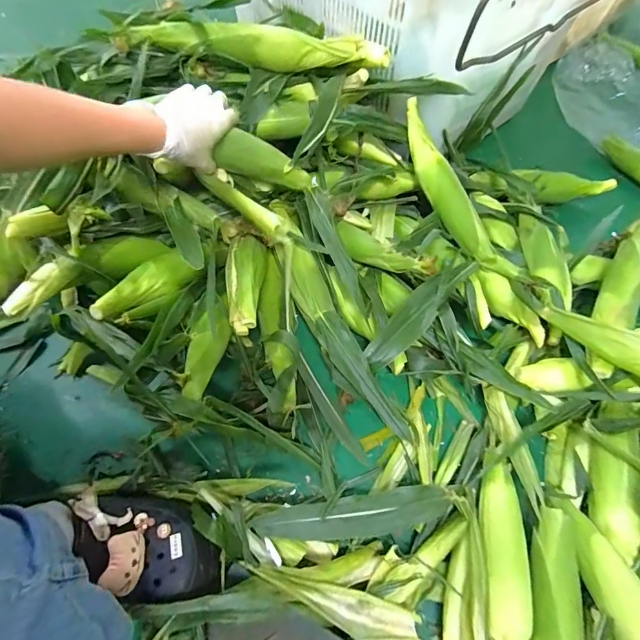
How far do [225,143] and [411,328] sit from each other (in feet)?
1.222

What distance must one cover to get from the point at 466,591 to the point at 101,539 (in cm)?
40.6

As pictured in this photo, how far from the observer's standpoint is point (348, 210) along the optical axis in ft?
2.174

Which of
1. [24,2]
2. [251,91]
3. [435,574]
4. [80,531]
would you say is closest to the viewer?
[80,531]

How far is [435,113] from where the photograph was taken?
0.648m

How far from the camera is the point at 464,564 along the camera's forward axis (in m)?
0.456

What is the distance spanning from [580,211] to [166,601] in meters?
0.948

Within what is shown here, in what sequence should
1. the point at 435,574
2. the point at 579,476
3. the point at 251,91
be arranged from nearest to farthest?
the point at 435,574
the point at 579,476
the point at 251,91

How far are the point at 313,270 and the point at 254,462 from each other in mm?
292

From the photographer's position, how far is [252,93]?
583mm

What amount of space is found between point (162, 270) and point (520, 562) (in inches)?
23.06

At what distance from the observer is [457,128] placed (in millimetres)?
696

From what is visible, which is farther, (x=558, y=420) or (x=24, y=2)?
(x=24, y=2)

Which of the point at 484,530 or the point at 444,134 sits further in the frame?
the point at 444,134

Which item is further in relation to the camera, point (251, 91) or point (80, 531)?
point (251, 91)

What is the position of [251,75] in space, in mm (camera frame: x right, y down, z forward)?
(-104, -372, 586)

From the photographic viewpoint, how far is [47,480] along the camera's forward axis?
515 millimetres

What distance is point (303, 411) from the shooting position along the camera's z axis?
21.89 inches

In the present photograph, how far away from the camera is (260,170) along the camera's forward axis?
1.838ft

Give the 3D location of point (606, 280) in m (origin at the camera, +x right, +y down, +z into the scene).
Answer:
(0.461, -0.064, 0.618)

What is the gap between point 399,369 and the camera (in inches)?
22.32

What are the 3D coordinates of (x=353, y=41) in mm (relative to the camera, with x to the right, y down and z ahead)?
(52, -435, 600)

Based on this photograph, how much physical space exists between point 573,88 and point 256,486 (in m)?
1.189
